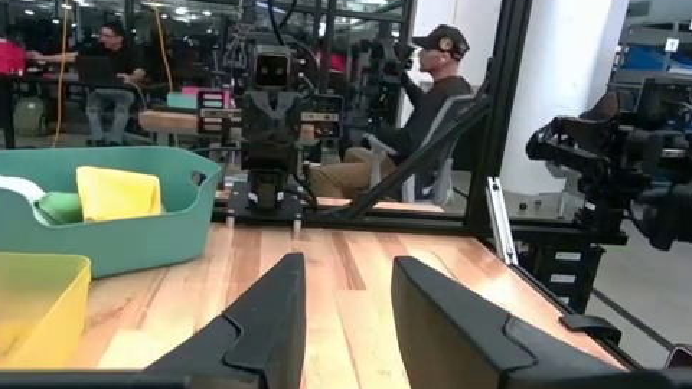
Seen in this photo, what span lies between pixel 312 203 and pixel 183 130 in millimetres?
1380

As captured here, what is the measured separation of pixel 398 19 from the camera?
14.673 feet

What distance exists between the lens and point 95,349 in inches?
16.73

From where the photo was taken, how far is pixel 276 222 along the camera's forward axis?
81.5 cm

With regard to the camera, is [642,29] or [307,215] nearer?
[307,215]

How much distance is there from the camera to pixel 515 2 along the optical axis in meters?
0.772

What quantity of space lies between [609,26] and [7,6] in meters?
5.353

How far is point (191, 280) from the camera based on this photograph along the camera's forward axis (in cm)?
58.4

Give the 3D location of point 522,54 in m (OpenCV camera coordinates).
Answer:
(0.291, -0.233, 0.798)

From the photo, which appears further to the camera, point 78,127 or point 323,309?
point 78,127

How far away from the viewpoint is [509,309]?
0.616m

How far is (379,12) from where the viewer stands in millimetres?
4443

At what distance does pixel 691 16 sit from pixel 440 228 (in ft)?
16.286

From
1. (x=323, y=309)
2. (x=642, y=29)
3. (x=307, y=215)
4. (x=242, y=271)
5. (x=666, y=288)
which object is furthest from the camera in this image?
(x=642, y=29)

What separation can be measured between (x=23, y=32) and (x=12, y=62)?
318mm

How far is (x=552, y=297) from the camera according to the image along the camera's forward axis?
0.660 metres

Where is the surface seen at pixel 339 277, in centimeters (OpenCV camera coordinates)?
(-1.0, 11.5, 64.8)

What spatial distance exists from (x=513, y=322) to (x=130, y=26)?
15.508 ft

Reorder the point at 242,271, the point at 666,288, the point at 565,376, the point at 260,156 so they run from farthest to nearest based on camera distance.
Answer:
the point at 666,288 → the point at 260,156 → the point at 242,271 → the point at 565,376

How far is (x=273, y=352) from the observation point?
0.208ft

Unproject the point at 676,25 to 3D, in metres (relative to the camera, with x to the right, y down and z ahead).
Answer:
(3.019, -1.551, 4.493)

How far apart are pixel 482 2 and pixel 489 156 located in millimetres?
4005

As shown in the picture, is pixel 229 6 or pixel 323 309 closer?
pixel 323 309
